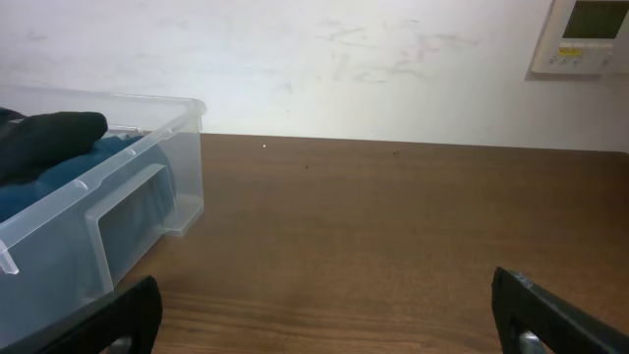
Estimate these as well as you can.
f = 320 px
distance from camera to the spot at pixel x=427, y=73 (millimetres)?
563
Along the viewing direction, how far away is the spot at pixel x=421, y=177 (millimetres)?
505
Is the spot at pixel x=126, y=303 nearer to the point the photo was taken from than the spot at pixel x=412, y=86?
yes
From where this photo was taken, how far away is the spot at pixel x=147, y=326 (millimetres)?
89
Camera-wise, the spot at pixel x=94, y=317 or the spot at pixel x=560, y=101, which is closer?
spot at pixel x=94, y=317
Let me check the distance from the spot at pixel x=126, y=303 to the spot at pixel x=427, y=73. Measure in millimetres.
585
